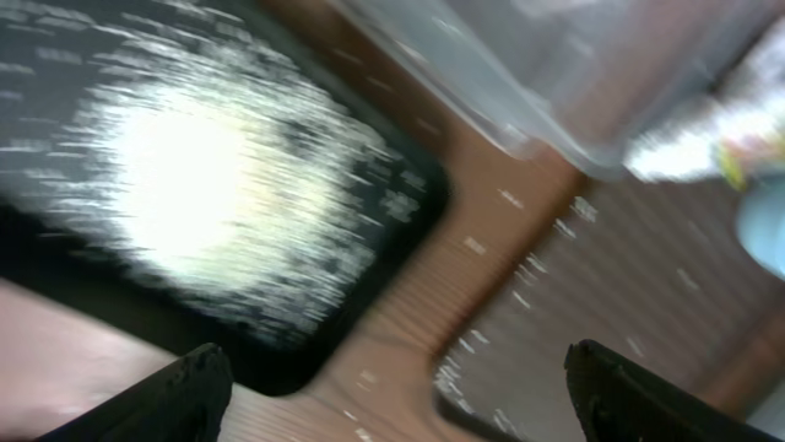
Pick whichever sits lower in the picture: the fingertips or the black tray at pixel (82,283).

The fingertips are lower in the picture.

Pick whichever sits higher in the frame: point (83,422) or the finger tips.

The finger tips are higher in the frame.

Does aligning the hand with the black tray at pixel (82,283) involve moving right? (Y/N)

N.

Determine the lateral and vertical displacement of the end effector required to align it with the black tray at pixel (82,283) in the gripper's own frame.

To line the gripper up with the black tray at pixel (82,283) in its own frame, it should move 18.8 cm left and 6.6 cm down.

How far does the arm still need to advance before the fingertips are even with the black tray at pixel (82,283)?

The black tray at pixel (82,283) is 12.6 cm ahead.

